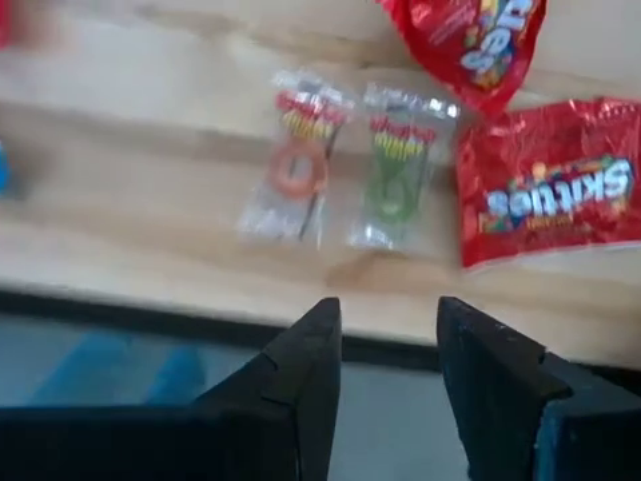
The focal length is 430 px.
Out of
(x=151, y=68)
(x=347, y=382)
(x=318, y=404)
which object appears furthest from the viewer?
(x=347, y=382)

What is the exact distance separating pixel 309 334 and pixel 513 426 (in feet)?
0.124

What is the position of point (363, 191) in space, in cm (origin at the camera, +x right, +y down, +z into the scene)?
(2.0, -2.2, 19.2)

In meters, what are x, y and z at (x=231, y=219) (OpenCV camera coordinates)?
(-0.041, -0.010, 0.205)

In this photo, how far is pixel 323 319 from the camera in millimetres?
90

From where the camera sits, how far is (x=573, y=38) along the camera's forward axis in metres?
0.156

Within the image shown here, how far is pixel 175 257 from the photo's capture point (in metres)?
0.218

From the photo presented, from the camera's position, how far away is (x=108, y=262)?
0.222m

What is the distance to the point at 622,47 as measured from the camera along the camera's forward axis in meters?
0.156

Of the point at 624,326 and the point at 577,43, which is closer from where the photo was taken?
the point at 577,43

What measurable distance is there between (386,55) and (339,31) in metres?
0.020

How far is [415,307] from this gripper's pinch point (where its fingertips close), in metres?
0.115

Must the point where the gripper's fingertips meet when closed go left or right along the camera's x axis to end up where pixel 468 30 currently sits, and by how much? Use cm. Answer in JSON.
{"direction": "right", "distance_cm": 3.0}

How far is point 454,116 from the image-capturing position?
0.568 ft

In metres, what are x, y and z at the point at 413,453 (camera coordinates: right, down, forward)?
(0.058, 0.133, 0.266)

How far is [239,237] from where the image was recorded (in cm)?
20.9

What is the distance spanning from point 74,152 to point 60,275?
68 mm

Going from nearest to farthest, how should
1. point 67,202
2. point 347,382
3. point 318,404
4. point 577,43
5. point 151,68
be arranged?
point 318,404 < point 577,43 < point 151,68 < point 67,202 < point 347,382

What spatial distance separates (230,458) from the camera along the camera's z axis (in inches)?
1.43

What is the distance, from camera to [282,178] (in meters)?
0.194

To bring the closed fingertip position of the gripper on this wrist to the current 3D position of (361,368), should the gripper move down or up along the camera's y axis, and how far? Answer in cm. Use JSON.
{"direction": "down", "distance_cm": 5.2}

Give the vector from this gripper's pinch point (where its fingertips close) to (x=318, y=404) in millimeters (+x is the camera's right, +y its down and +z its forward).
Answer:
(-20, 8, -36)

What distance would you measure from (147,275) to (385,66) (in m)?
0.152

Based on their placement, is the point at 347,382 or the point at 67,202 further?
the point at 347,382

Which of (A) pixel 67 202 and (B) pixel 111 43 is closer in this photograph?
(B) pixel 111 43

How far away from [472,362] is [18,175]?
0.213m

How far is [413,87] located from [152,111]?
0.108 meters
